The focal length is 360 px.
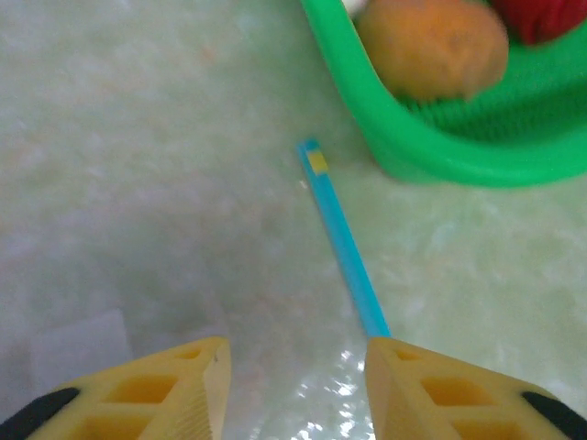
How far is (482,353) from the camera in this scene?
19.7cm

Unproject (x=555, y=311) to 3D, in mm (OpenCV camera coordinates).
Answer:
(149, 52, 203)

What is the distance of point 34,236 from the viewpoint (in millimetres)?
215

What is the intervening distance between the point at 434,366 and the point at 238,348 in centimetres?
14.4

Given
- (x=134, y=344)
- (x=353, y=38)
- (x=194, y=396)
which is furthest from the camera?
(x=134, y=344)

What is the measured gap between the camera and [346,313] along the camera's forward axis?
20.3 cm

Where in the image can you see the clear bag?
(336, 371)

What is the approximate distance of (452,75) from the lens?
0.190 metres

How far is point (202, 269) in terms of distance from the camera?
21.0cm

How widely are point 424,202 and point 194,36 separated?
7.80 inches

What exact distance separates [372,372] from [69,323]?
186mm

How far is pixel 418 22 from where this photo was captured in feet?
0.608

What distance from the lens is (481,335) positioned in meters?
0.200

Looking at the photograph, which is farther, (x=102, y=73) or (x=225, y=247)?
(x=102, y=73)

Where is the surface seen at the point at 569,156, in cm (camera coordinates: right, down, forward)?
(9.7, -2.2, 12.5)

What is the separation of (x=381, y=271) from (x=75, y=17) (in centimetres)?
28.3

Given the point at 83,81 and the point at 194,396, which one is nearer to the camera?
the point at 194,396

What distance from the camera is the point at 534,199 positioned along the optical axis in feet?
0.731
